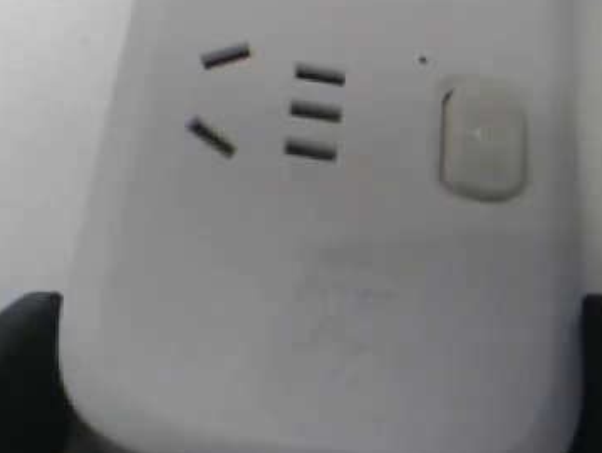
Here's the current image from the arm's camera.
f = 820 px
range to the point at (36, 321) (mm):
109
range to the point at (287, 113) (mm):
106
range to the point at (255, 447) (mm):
93
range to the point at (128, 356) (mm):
94
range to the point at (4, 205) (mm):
131
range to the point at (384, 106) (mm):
109
